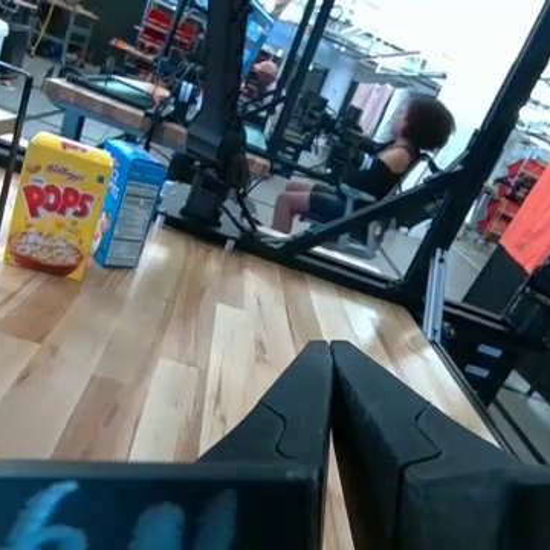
How far does the yellow box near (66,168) sit to either side of the jaws? In inches, please. Digits only. Use signs: + is left.
8.3
Please estimate how far the yellow box lies ahead of the gripper tips along its pointing axis. In inches, please. Digits only.
13.9
